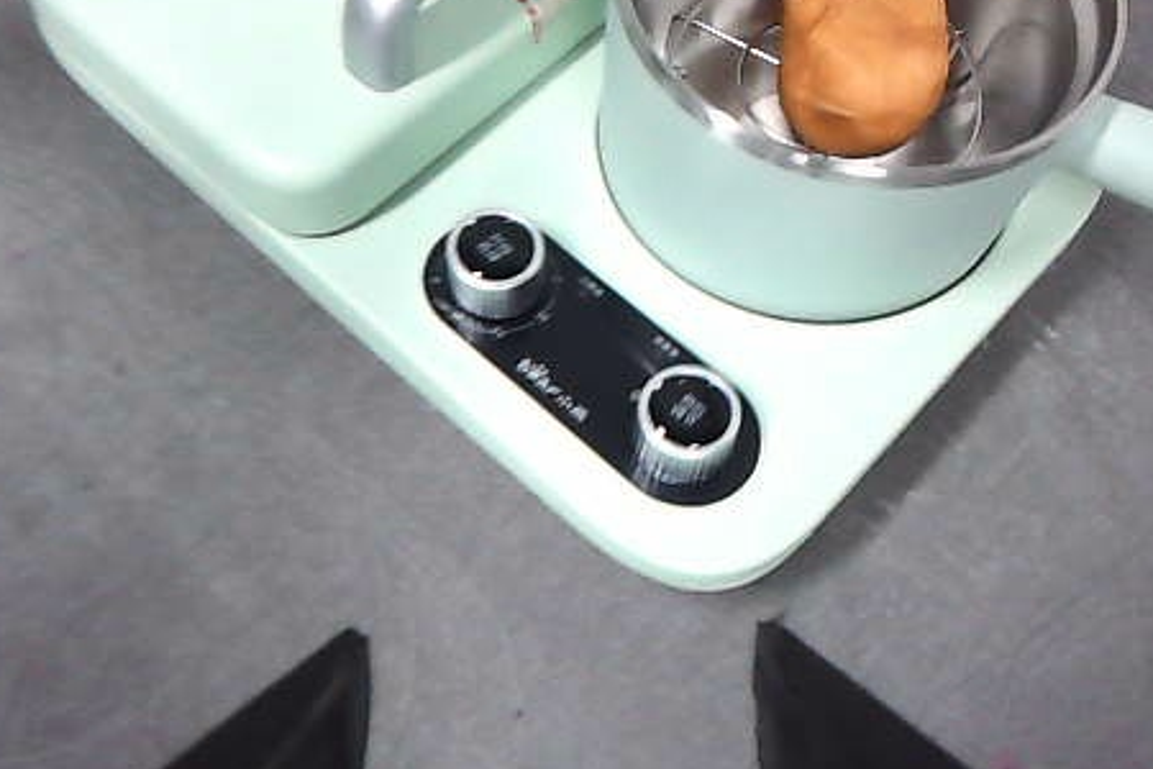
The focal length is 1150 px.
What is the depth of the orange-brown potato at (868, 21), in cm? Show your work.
Actual span ≈ 4.8 cm
Endpoints: (786, 20), (947, 23)
Span in the image = √((947 - 786)² + (23 - 20)²) = 161 px
Distance = focal length · actual span / span in the image = 1150 · 4.8 / 161 = 34.3 cm
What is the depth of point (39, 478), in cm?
42.1
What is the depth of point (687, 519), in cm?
36.5
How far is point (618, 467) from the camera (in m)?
0.37
